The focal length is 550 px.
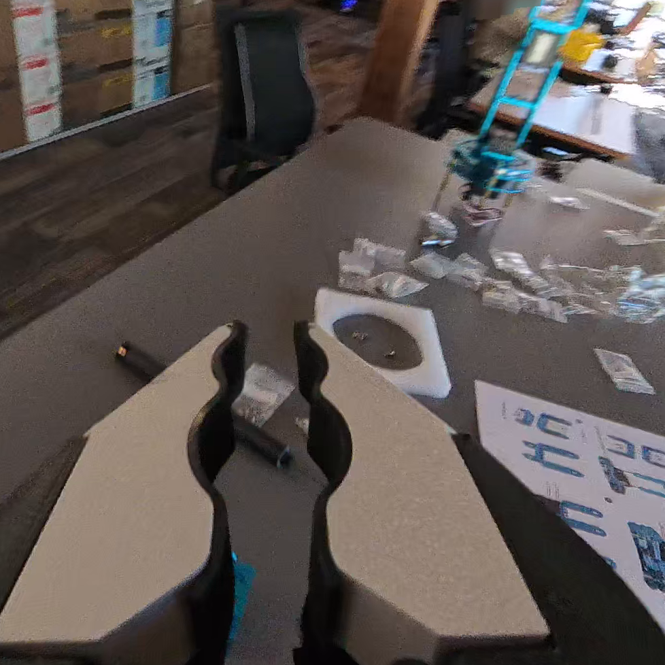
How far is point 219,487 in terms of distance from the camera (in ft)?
1.144

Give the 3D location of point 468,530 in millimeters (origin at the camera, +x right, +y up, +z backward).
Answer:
(19, -28, -78)

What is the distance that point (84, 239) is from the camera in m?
2.441

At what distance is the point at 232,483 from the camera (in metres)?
0.354

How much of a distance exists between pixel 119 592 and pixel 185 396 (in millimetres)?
43

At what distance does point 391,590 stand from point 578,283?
28.37 inches

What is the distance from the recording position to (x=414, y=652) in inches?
2.49

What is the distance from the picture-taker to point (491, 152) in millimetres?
798

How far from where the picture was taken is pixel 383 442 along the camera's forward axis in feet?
0.306

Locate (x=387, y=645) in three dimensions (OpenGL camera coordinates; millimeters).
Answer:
(7, -39, -66)

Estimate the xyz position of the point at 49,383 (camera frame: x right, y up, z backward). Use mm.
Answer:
(-206, -38, -378)

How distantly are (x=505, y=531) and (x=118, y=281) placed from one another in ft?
1.572

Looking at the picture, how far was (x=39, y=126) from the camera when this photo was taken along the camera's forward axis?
301.5cm

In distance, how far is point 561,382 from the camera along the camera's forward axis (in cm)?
55.0

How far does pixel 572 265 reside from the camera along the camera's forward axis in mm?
766

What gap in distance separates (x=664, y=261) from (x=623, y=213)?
166 millimetres
